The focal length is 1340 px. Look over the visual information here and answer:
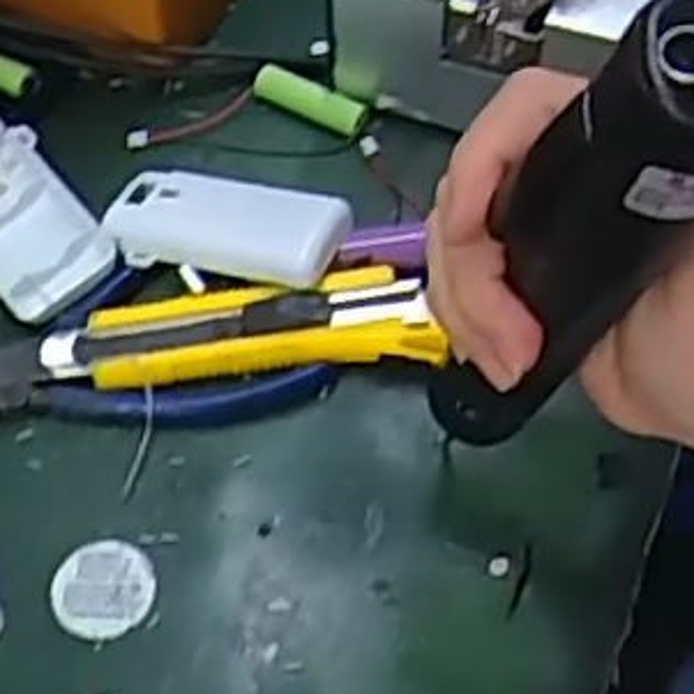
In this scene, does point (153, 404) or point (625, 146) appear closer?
point (625, 146)

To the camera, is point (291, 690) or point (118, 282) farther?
point (118, 282)

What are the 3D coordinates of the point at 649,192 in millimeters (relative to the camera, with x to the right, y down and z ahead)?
(64, -33, 287)

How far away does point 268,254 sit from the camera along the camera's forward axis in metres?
0.503

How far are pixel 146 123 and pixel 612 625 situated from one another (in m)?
0.272

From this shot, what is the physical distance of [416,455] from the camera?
48.1 centimetres

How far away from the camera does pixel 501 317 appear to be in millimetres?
351

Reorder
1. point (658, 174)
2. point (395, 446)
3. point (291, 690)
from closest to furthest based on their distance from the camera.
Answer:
point (658, 174) < point (291, 690) < point (395, 446)

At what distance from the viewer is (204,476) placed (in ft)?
1.571

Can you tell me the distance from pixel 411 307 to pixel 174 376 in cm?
9.1

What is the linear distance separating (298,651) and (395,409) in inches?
3.73

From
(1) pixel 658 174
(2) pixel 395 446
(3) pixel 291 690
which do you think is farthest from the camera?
(2) pixel 395 446

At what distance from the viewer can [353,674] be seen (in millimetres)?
443

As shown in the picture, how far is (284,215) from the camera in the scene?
0.510 meters

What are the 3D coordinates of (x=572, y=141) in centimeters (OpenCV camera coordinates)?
(5.0, -4.5, 29.6)

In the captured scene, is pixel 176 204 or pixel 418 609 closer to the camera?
pixel 418 609

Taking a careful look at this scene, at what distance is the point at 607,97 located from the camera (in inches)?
11.37

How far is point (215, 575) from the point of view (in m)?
0.461

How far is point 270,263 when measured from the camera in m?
0.502

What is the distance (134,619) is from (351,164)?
205mm

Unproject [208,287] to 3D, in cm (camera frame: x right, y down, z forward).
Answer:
(-5.2, -2.2, 50.0)

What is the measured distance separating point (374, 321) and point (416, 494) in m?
0.066
